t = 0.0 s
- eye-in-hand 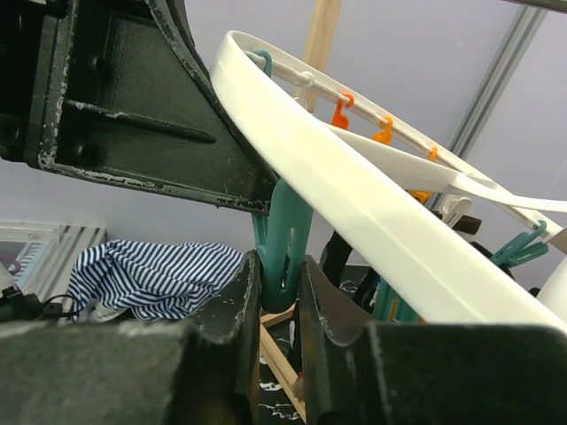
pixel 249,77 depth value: 0.100m
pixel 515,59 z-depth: 0.620m
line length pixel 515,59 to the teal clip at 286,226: 0.712m
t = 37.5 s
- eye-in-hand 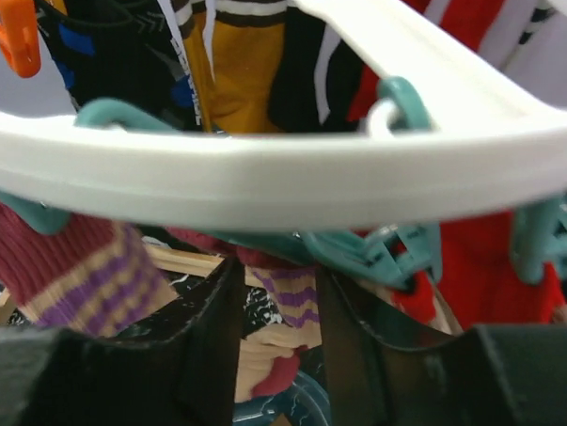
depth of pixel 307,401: 0.425m
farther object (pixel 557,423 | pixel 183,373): pixel 183,373
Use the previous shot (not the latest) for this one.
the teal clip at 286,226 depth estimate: 0.116m
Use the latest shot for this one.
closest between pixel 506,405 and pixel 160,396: pixel 506,405
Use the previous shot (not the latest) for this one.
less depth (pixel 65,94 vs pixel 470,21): pixel 65,94
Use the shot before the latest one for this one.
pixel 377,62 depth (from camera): 0.621m
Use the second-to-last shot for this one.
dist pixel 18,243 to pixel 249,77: 0.784m
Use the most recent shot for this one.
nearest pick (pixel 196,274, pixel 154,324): pixel 154,324
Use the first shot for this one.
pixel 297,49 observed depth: 0.592m
